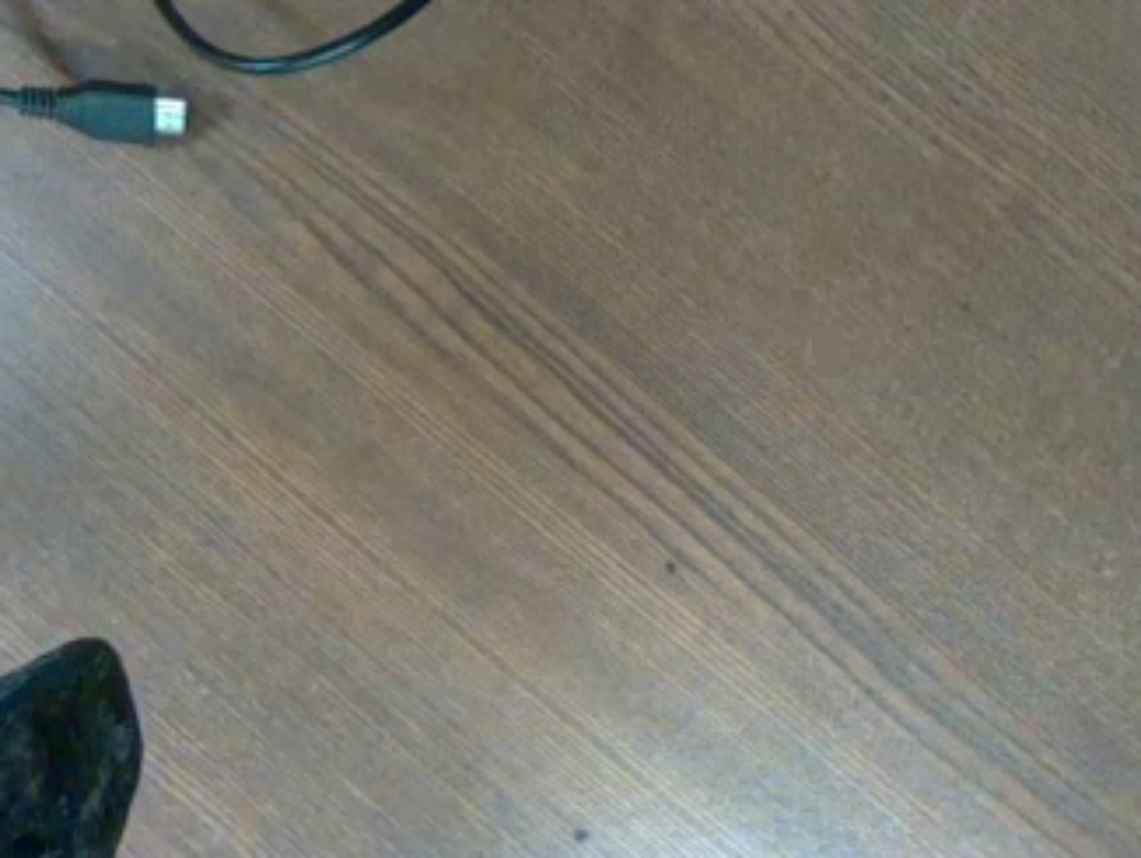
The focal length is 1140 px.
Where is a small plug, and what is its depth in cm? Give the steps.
Location: (117, 110)
Edge pixels: (23, 103), (186, 119)
Span in pixels = √((186 - 23)² + (119 - 103)²) = 164 px
True span ≈ 5.8 cm
Depth = focal length · true span / span in pixels = 1140 · 5.8 / 164 = 40.3 cm
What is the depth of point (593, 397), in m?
0.409
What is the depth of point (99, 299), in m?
0.404
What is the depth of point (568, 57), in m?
0.424
